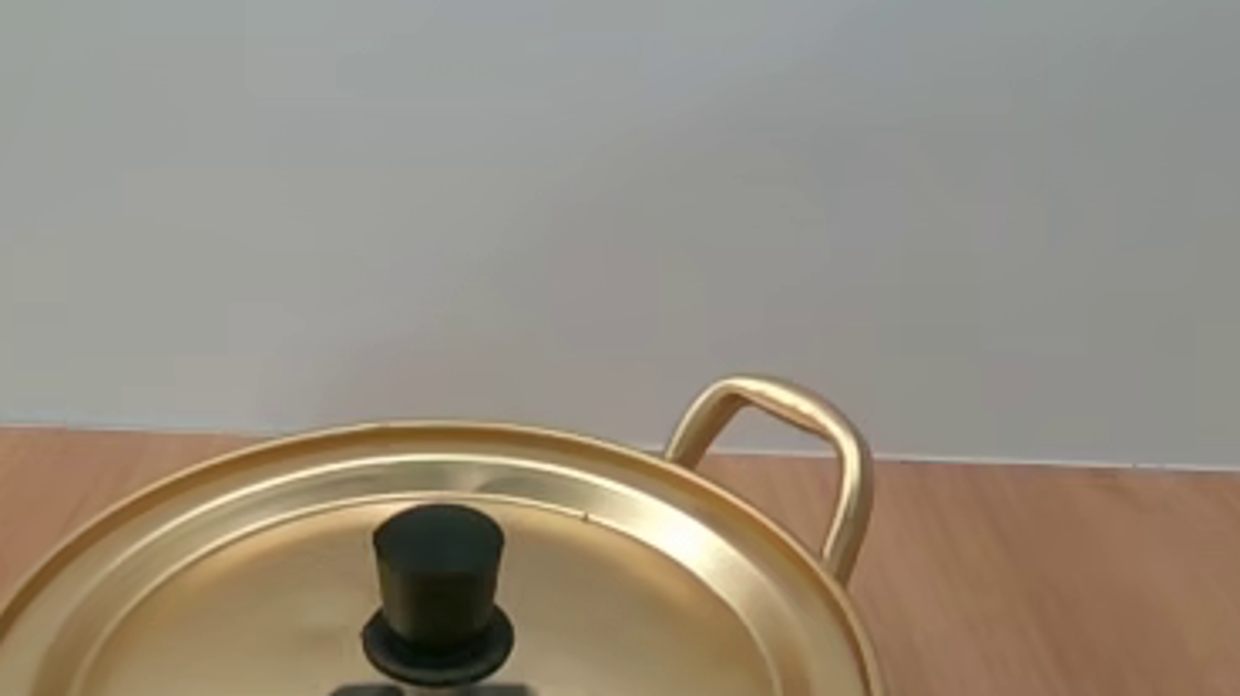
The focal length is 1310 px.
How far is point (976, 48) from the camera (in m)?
0.38
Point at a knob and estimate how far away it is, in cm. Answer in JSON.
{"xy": [441, 586], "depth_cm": 22.5}
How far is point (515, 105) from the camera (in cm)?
38.7
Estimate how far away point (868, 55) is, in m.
0.38
